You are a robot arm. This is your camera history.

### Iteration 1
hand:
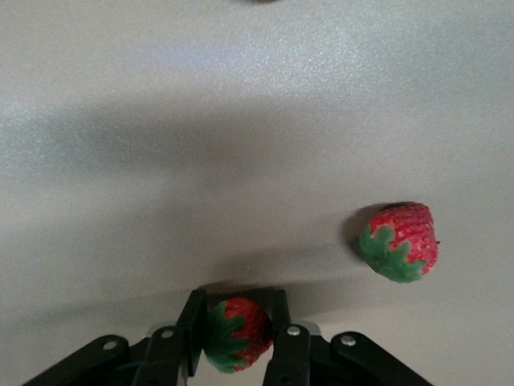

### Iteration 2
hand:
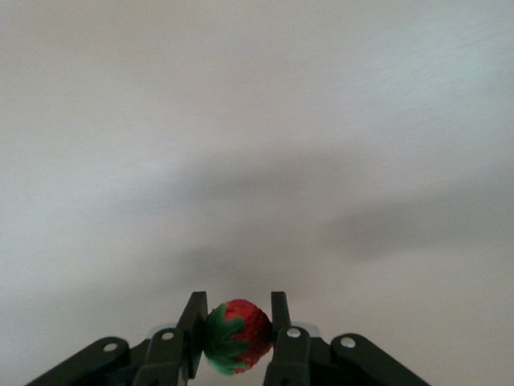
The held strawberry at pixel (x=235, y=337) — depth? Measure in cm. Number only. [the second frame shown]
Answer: 13.1
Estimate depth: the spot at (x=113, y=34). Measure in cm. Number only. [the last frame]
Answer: 24.4
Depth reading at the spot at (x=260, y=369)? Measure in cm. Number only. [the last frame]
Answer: 26.1
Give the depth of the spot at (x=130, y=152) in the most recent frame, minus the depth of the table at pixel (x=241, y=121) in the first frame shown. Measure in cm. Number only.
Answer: 12.9
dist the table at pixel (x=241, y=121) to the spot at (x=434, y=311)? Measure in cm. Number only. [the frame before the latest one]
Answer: 13.7
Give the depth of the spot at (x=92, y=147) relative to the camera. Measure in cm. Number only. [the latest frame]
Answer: 26.8
